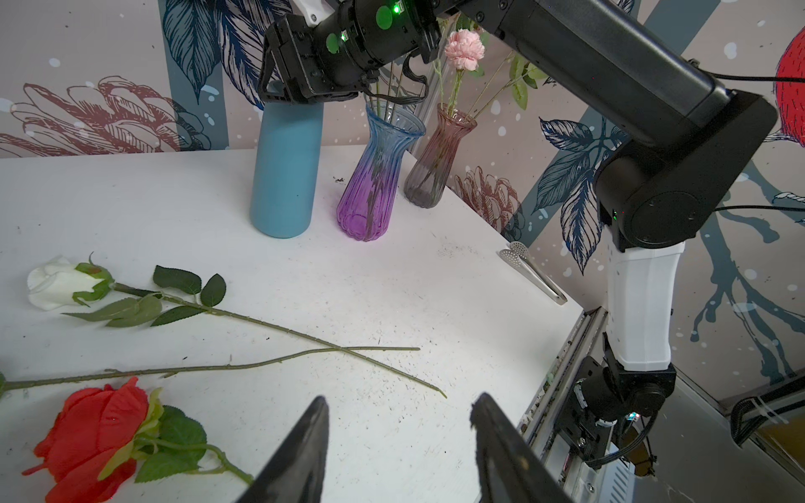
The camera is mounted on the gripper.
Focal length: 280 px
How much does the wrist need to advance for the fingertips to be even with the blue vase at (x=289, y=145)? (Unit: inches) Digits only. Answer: 13.6
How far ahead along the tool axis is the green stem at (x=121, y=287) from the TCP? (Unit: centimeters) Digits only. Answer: 21.9
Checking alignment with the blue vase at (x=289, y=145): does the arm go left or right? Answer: left
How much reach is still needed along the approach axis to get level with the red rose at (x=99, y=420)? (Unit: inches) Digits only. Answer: 3.3
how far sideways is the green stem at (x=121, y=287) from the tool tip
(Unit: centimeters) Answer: 32.5 to the left
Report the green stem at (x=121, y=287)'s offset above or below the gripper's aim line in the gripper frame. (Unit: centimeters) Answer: 10.2 down
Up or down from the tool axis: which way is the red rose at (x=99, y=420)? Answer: down
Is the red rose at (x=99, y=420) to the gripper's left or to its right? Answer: left
